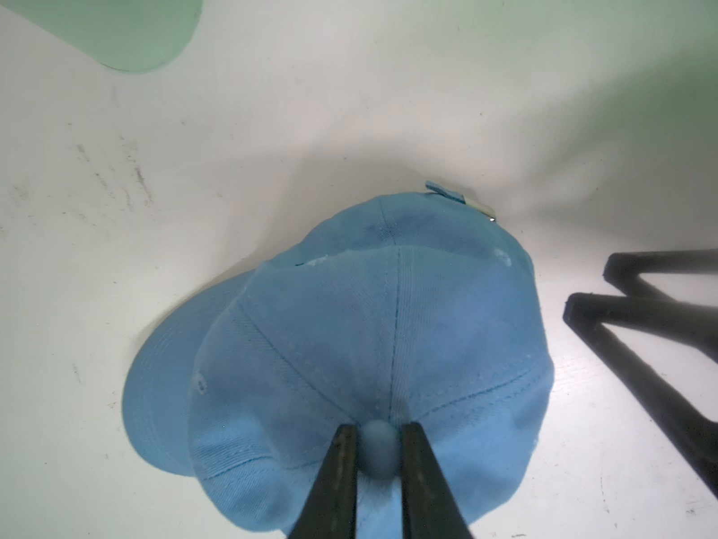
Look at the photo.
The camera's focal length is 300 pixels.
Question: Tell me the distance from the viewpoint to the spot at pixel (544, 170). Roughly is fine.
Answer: 0.19 m

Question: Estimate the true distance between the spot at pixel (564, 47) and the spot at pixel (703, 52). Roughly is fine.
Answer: 0.08 m

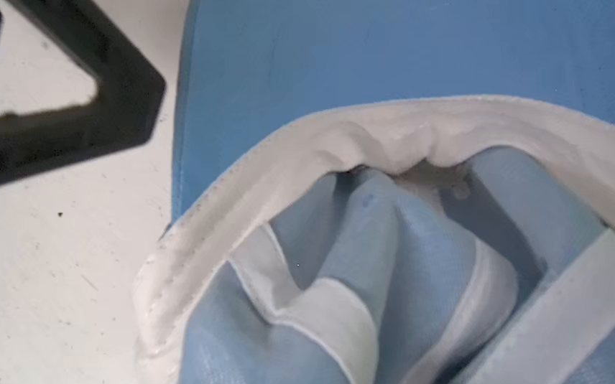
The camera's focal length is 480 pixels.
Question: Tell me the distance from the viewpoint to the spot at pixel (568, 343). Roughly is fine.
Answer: 0.12 m

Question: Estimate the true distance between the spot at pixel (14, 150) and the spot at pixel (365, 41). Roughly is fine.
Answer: 0.15 m

